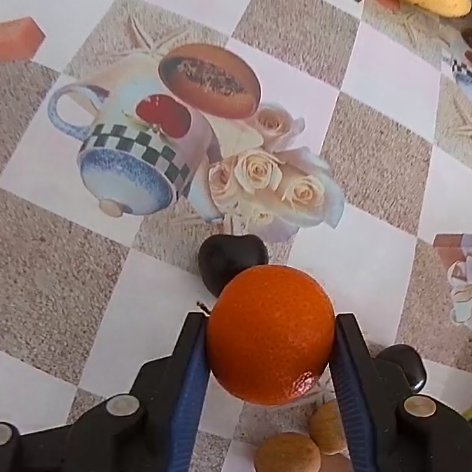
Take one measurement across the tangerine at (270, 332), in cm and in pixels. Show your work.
Actual span ≈ 3.9 cm
Endpoints: (259, 405), (282, 265)
Apparent span = √((282 - 259)² + (405 - 265)²) = 142 px
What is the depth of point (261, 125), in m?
0.209
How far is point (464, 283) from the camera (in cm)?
22.4
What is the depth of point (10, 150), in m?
0.164
